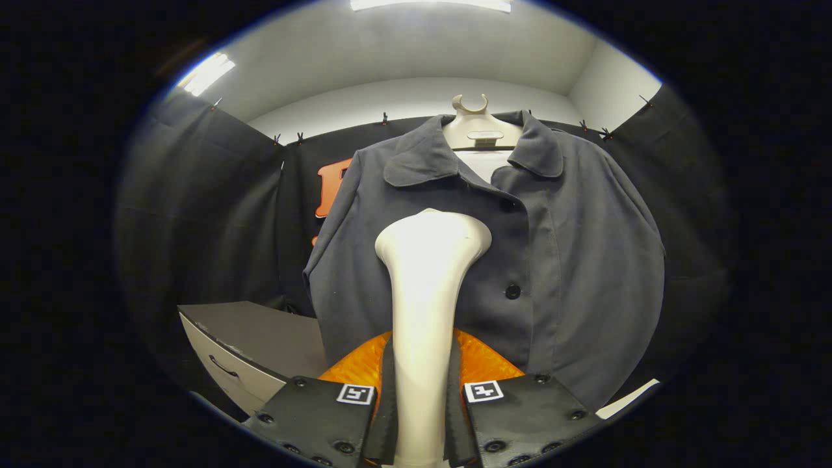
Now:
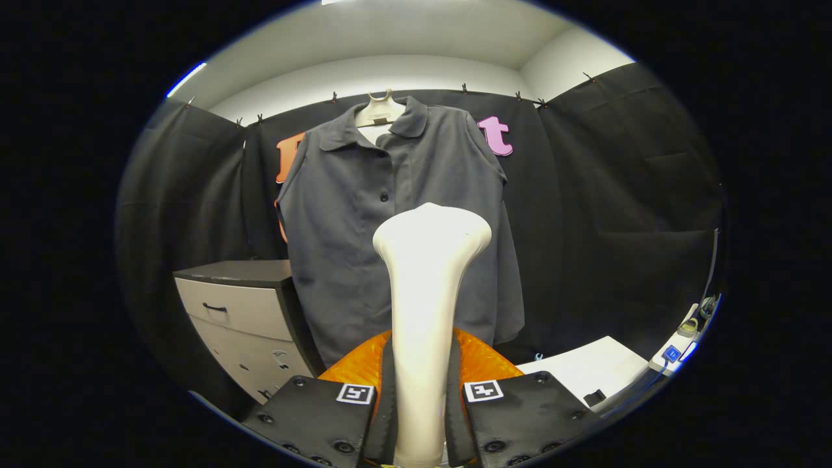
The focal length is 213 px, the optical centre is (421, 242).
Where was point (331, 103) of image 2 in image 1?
[381, 126]
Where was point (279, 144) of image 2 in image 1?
[321, 170]
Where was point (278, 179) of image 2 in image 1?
[318, 213]
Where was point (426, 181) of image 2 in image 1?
[578, 260]
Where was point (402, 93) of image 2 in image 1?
hidden
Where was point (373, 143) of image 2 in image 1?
[487, 181]
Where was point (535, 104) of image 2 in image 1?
[601, 135]
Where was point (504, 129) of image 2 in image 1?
hidden
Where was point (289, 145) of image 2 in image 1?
[333, 172]
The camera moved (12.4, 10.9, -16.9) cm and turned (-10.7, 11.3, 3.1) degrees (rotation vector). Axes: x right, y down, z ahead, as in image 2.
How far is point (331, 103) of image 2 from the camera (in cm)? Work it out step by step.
In image 1: (381, 126)
Lens distortion: too large to triangulate
Depth by eye ≈ 95.3 cm
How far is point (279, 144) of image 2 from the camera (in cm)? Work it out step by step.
In image 1: (321, 170)
Lens distortion: too large to triangulate
Depth by eye ≈ 94.1 cm
